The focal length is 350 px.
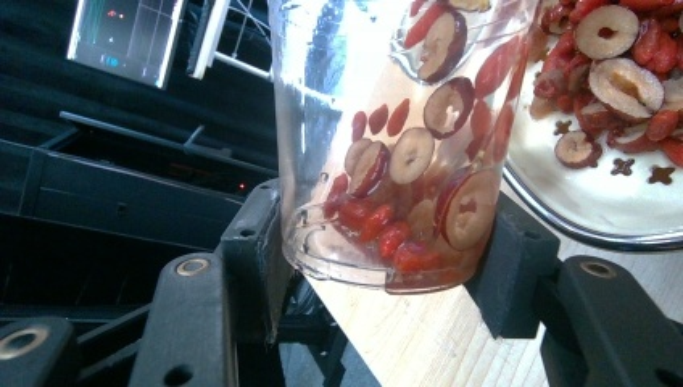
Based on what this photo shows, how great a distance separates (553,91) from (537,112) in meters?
0.012

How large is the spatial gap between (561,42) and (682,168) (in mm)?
65

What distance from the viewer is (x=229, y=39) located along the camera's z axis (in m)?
1.777

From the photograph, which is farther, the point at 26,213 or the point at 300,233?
the point at 26,213

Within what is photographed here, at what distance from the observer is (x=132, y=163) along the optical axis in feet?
4.826

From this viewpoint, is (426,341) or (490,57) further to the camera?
(426,341)

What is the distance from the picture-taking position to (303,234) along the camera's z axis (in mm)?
80

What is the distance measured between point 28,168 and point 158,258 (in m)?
0.468

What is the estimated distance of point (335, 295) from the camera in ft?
1.465

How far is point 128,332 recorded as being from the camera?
66 millimetres

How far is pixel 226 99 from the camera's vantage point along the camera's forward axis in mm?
1878

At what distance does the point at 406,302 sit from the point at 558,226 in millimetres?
249

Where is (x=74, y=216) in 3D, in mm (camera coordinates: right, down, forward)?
(-852, 73, 1108)

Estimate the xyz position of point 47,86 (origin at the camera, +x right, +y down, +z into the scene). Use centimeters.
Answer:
(-123.8, -45.3, 146.0)

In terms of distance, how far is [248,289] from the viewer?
79 millimetres

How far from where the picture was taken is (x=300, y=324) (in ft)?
4.720

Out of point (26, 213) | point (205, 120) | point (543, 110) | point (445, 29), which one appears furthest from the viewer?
point (205, 120)
